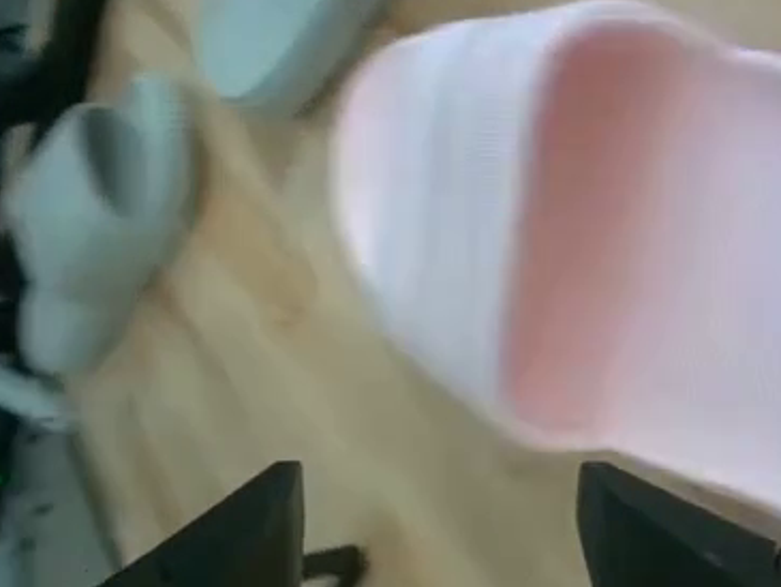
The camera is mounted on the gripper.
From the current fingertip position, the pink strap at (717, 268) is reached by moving 6.9 cm right, 1.9 cm up and 7.3 cm forward.
